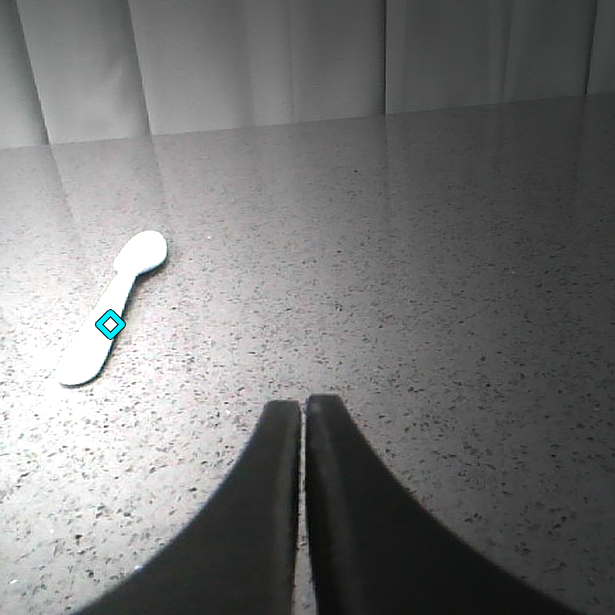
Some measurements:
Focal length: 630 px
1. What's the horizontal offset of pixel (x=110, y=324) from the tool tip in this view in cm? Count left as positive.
9.7
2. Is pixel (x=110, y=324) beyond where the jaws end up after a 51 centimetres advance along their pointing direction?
No
